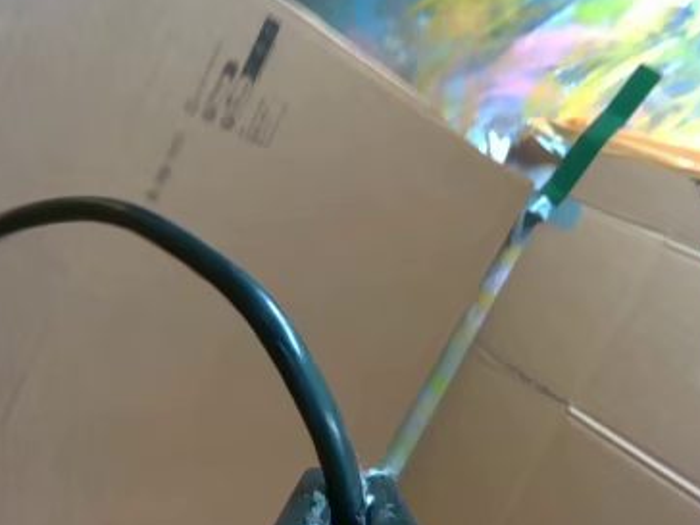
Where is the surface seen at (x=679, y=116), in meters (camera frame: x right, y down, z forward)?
(0.538, -0.238, 1.013)

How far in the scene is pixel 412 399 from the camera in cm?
111.9

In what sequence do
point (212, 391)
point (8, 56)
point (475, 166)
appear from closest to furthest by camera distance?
point (8, 56), point (212, 391), point (475, 166)

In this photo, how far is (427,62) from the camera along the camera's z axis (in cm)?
138.4

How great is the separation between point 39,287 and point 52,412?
6.02 inches

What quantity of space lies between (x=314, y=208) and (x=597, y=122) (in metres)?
0.606

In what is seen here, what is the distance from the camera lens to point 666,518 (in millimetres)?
879

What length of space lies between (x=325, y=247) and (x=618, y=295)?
0.502 metres

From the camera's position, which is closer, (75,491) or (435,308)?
(75,491)

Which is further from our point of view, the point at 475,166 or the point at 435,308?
the point at 435,308

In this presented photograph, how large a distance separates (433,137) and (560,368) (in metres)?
0.451

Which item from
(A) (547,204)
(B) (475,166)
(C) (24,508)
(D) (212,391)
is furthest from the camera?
(A) (547,204)

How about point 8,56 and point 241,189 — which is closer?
point 8,56

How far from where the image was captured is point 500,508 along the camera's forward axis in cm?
103.8

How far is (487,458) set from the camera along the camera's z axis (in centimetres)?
107.4

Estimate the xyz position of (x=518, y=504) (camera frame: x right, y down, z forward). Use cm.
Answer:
(28.0, 40.3, 102.0)

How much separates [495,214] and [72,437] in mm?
714

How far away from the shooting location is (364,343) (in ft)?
3.150

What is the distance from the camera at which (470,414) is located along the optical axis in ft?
3.657

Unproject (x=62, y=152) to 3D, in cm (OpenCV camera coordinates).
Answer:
(-25.7, -9.8, 56.4)

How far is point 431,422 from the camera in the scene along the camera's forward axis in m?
1.160

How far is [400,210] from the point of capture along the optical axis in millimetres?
891

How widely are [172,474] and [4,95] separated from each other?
1.687 feet
